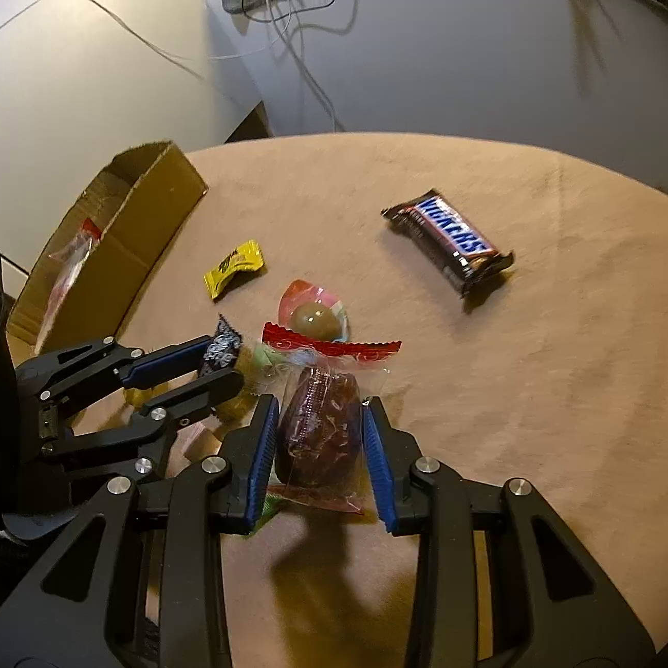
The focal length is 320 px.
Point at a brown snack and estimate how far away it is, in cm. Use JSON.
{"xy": [320, 441], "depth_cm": 10.0}
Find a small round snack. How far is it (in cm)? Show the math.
Location: (312, 318)
Edge pixels: (293, 311), (341, 331)
Span in pixels = sqrt((341 - 293)**2 + (331 - 311)**2) = 52 px
Physical span ~ 2.8 cm
Distance from the camera = focal length * physical span / span in pixels = 320 * 2.8 / 52 = 17.2 cm
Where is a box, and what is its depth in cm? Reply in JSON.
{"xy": [141, 198], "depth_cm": 21.7}
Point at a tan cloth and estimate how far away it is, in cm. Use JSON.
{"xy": [583, 381], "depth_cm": 11.2}
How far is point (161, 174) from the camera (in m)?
0.226
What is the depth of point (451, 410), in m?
0.134
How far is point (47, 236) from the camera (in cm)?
32.9
